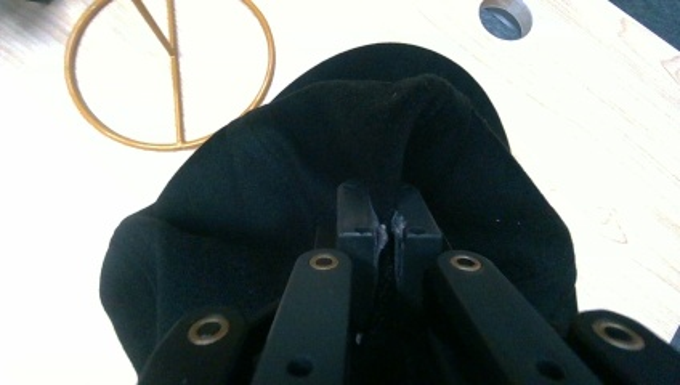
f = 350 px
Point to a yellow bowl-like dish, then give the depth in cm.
I can't spot any yellow bowl-like dish.

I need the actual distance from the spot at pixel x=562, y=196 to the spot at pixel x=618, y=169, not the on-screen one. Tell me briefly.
Between the spot at pixel x=562, y=196 and the spot at pixel x=618, y=169, the distance is 5.9 cm.

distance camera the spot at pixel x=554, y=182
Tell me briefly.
Seen from the camera, the spot at pixel x=554, y=182 lies at a depth of 28.2 cm.

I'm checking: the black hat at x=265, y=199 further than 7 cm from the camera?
yep

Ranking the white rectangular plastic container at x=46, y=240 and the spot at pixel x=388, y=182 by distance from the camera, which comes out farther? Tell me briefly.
I don't see a white rectangular plastic container.

